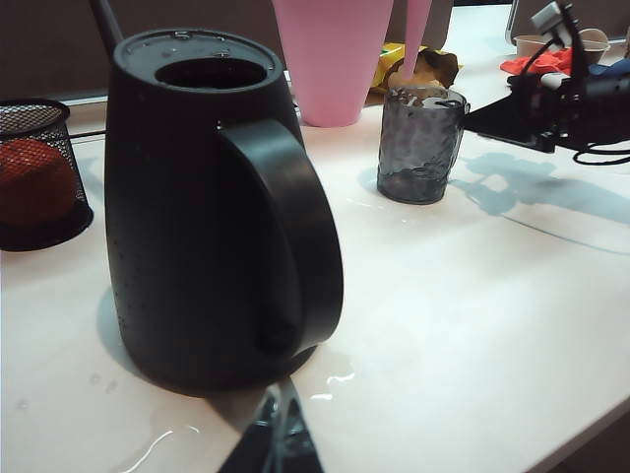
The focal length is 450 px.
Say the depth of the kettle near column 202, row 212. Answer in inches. 8.1
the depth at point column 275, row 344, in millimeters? 243
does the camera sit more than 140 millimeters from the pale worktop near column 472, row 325 Yep
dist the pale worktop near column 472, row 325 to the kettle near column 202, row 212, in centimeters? 20.6
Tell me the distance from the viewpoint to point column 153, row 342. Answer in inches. 9.7
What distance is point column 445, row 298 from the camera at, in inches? 13.2
